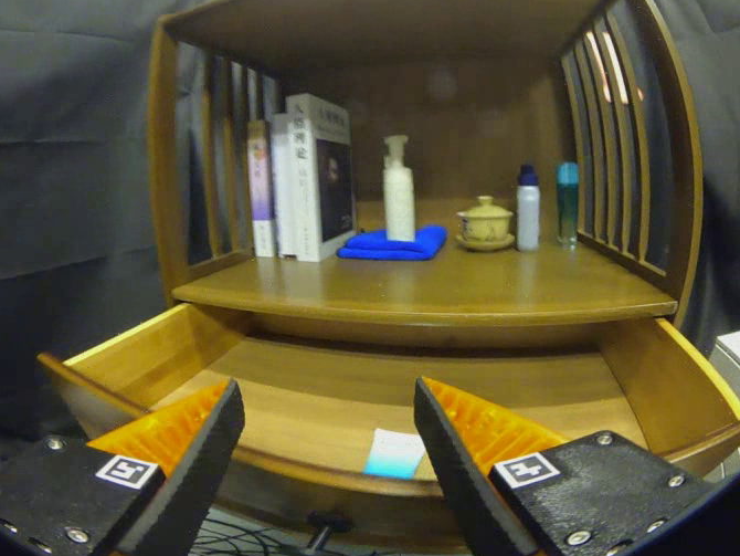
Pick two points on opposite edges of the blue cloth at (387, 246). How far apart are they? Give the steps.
Physical size ≈ 15.1 cm
Endpoints: (338, 251), (445, 241)
Size in the image = √((445 − 338)² + (251 − 241)²) = 107 px
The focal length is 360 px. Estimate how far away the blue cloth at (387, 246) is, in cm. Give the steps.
Distance = focal length × physical size ÷ size in the image = 360 × 15.1 ÷ 107 = 50.8 cm
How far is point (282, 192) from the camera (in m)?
0.51
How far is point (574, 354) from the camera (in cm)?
32.5
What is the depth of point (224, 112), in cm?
46.9
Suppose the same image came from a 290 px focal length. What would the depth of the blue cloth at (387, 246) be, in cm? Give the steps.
Distance = focal length × physical size ÷ size in the image = 290 × 15.1 ÷ 107 = 40.9 cm
